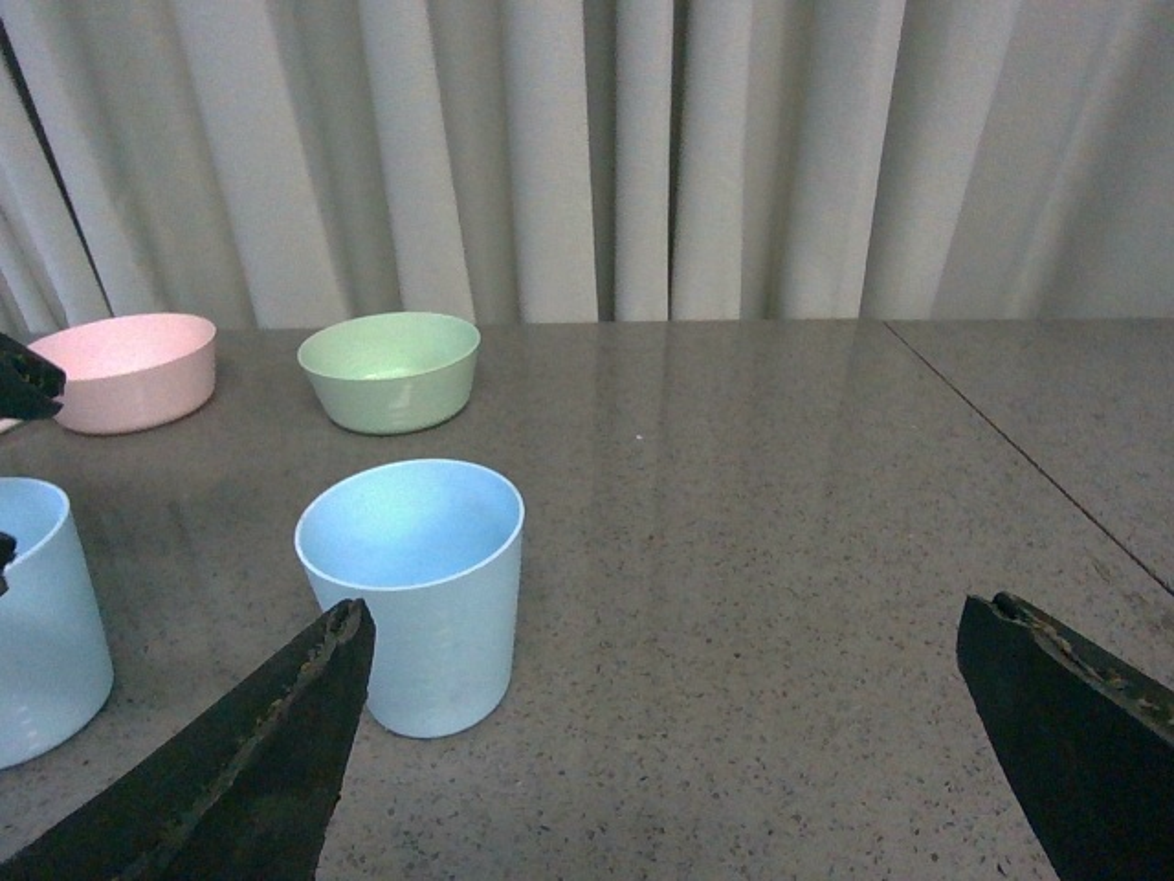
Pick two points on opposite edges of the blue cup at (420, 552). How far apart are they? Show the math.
Physical span: about 10.0 cm
Endpoints: (383, 467), (491, 710)
Apparent span = sqrt((491 - 383)^2 + (710 - 467)^2) = 266 px
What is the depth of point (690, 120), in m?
0.566
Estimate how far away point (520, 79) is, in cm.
55.1
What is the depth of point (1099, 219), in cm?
64.8
